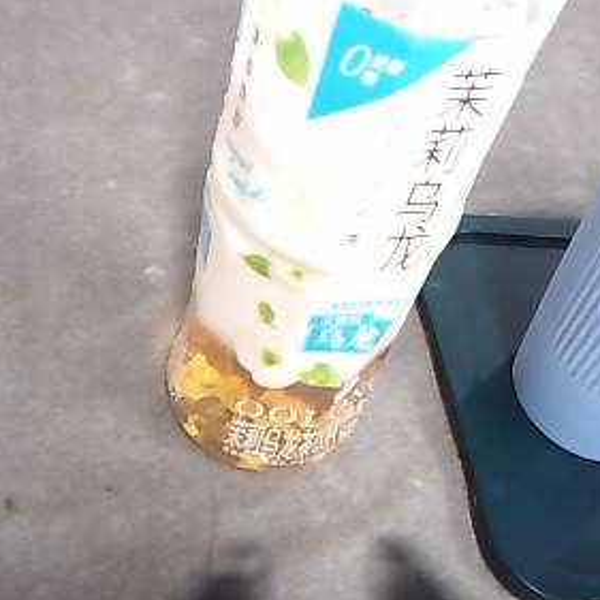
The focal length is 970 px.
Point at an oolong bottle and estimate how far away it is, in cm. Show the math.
Location: (359, 165)
Endpoints: (223, 109), (480, 163)
Apparent span = √((480 − 223)² + (163 − 109)²) = 263 px
Physical span ≈ 5.9 cm
Depth = focal length × physical span ÷ apparent span = 970 × 5.9 ÷ 263 = 21.8 cm
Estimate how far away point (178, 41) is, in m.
0.417
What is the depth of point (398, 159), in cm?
20.3
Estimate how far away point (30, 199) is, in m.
0.346
